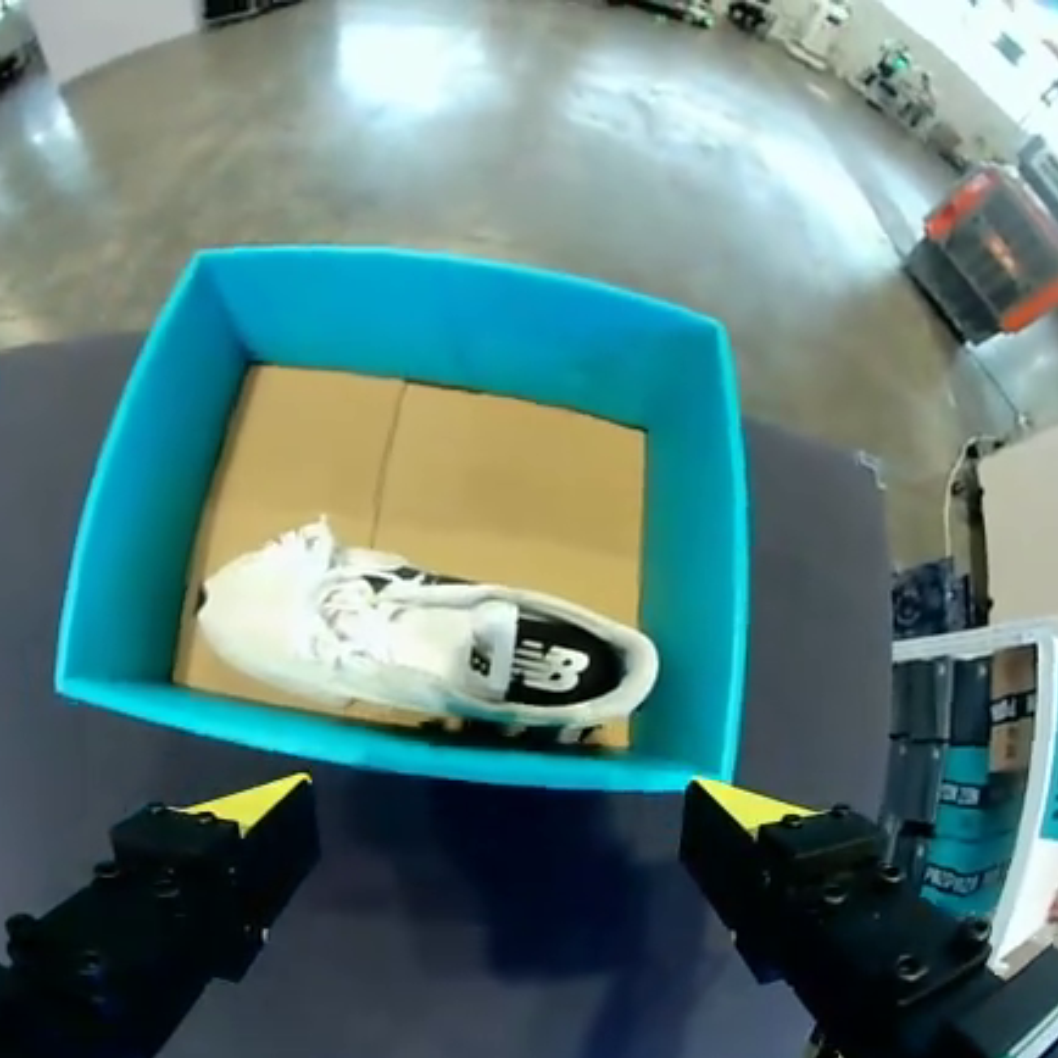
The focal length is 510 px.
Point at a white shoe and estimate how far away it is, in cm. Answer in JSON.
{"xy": [420, 647], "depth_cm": 26.3}
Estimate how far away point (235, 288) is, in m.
0.282
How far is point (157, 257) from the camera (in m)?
1.215
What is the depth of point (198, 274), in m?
0.252
